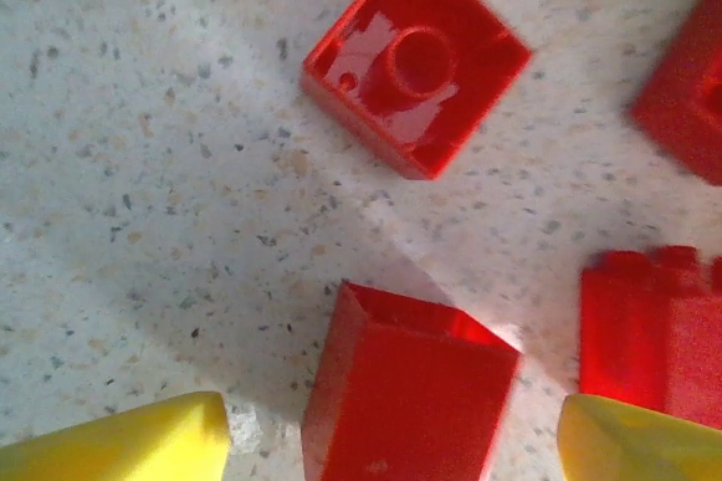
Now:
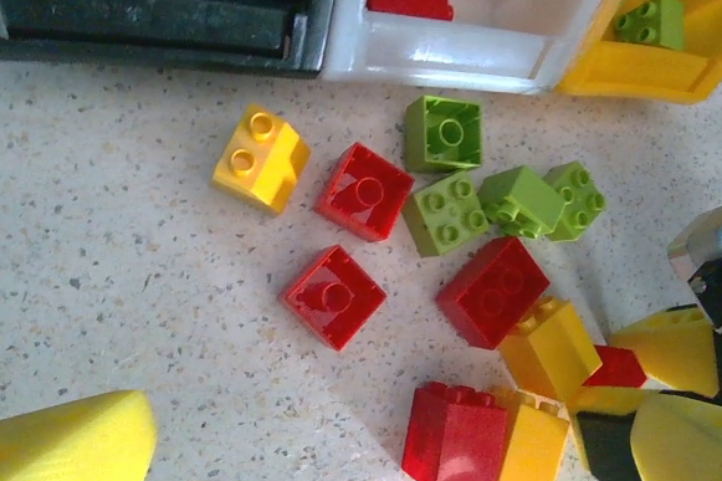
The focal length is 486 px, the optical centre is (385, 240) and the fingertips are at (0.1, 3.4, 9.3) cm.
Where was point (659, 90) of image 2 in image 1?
out of view
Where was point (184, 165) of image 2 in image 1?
out of view
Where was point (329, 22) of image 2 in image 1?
out of view
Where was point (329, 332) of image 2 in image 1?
[414, 146]
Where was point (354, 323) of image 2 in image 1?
[464, 124]
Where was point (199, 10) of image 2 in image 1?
out of view
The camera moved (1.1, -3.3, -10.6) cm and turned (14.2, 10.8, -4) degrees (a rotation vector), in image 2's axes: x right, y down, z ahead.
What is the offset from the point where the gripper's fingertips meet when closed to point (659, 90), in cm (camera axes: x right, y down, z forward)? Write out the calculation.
Match in image 1: out of view, so can't triangulate
Estimated depth ≈ 27.3 cm
Right of the camera ≈ 15.6 cm
Down from the camera ≈ -8.6 cm
From the fingertips = (right, down, depth) − fingertips = (15.6, -8.6, 27.3) − (0.1, 3.4, 9.3) = (15.5, -12.0, 18.0) cm
Between the fingers? no
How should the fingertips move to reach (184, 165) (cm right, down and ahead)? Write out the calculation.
Match in image 1: out of view, so can't triangulate
Estimated depth ≈ 20.1 cm
Right of the camera = (x − centre x) × depth ÷ focal length = (184 − 385) × 20.1 ÷ 486 = -8.3 cm
Down from the camera = (y − centre y) × depth ÷ focal length = (165 − 240) × 20.1 ÷ 486 = -3.1 cm
From the fingertips = (right, down, depth) − fingertips = (-8.3, -3.1, 20.1) − (0.1, 3.4, 9.3) = (-8.4, -6.5, 10.8) cm
Between the fingers? no
